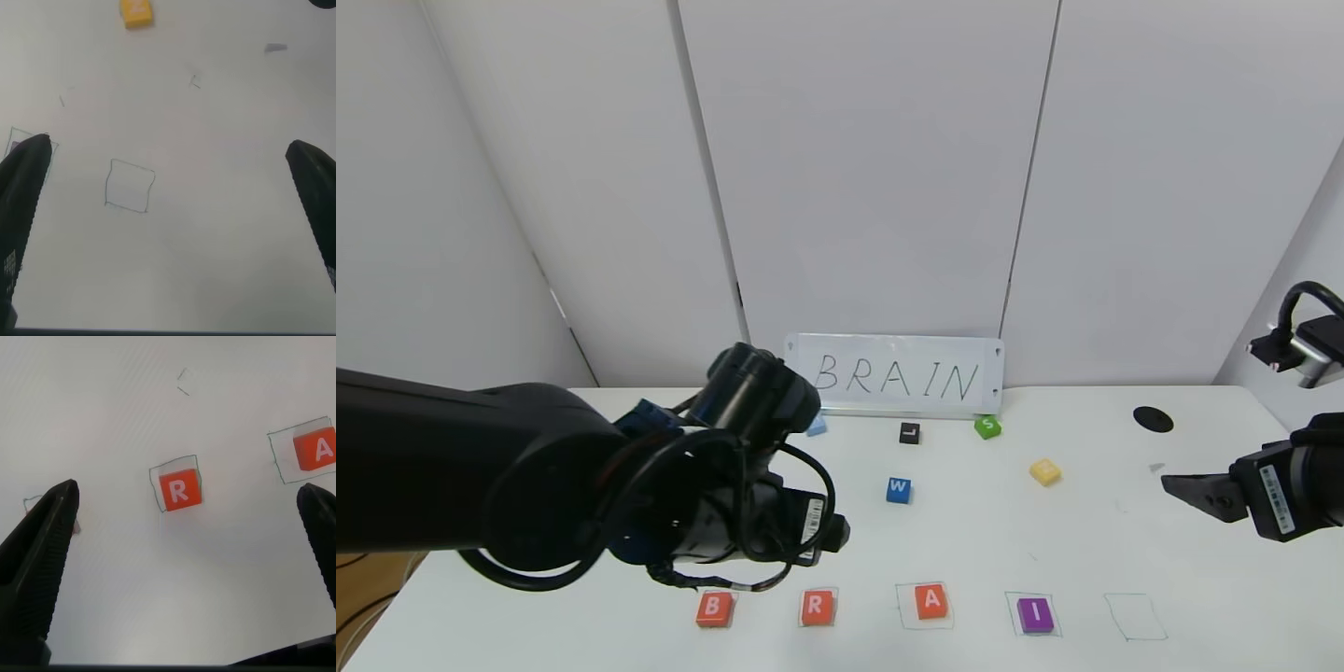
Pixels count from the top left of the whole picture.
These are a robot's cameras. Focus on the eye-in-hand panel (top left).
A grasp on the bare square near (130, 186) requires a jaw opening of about 48 millimeters.
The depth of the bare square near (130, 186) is 348 millimeters.
